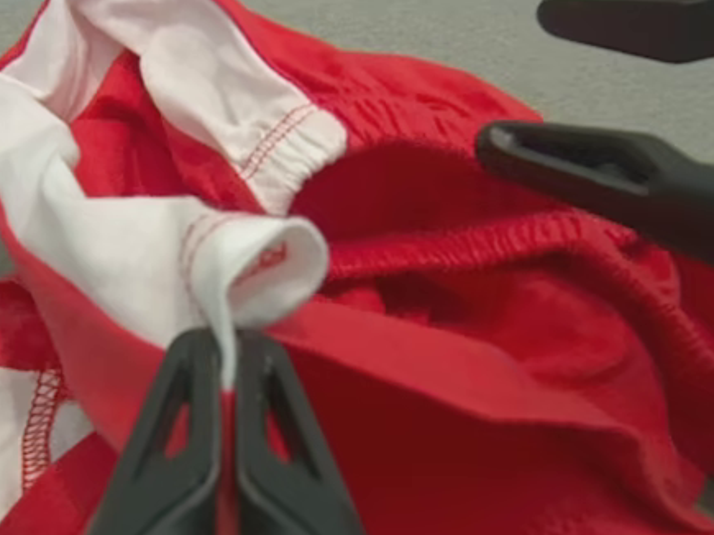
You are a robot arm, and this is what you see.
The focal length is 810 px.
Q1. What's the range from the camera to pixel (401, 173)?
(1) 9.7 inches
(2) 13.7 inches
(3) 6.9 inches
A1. 3

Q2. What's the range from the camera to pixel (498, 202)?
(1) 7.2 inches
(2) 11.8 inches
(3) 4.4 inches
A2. 1

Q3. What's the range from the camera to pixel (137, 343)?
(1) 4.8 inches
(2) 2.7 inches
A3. 1

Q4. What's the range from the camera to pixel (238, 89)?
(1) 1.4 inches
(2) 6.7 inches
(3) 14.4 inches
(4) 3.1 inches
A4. 2

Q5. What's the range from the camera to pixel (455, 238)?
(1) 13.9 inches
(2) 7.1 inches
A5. 2

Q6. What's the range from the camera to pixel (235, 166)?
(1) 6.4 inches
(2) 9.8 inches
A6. 1

